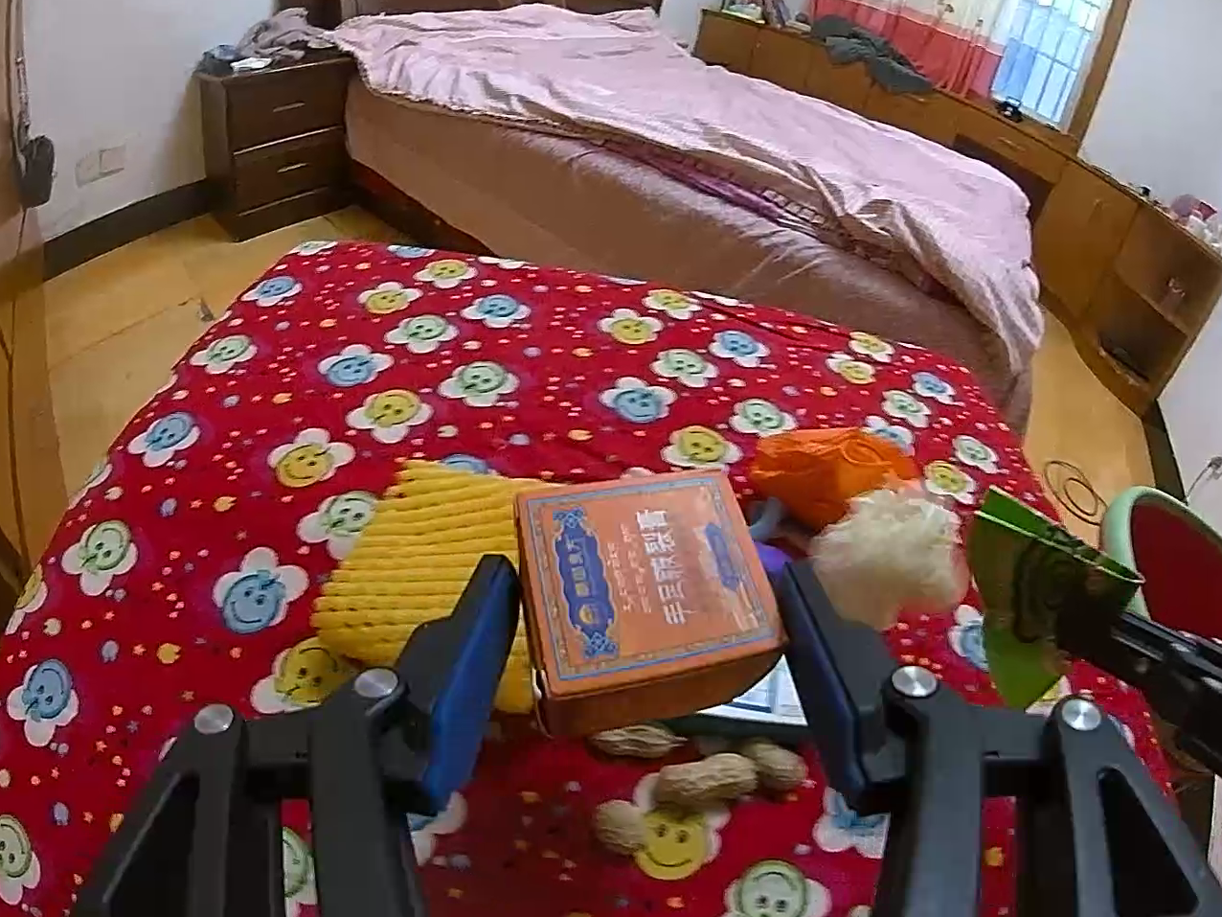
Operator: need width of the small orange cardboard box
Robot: roughly 4.7 cm
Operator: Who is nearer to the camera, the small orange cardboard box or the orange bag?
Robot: the small orange cardboard box
